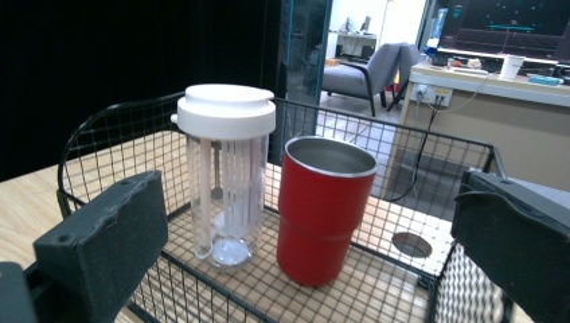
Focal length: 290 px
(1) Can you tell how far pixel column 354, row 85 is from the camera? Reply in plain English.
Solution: 3.19 m.
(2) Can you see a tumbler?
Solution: Yep.
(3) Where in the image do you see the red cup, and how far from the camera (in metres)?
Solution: column 323, row 207, 0.24 m
